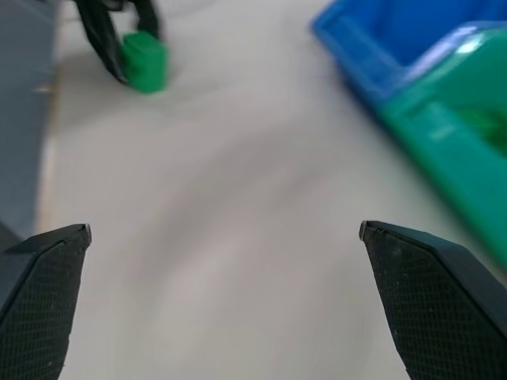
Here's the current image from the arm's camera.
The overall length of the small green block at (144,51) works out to 4.1 centimeters.
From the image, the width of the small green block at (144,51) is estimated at 2.8 centimeters.
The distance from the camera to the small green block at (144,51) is 26.2 centimeters.
